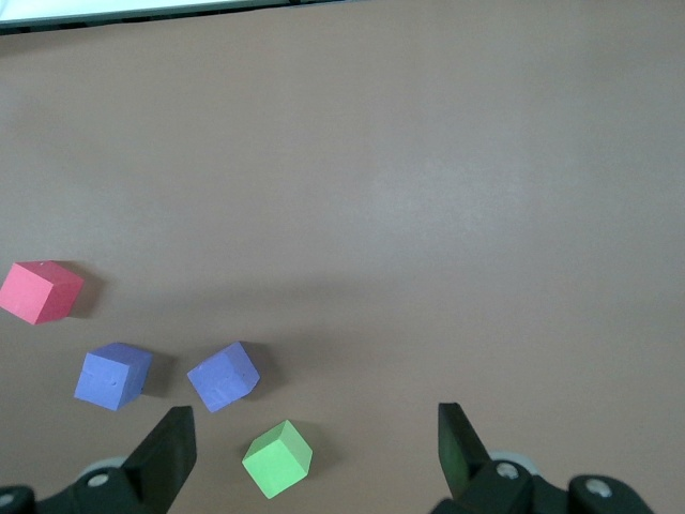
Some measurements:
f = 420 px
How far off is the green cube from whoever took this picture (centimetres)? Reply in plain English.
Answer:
51.3 cm.
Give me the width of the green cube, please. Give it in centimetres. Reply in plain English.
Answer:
I'd say 7.9 cm.
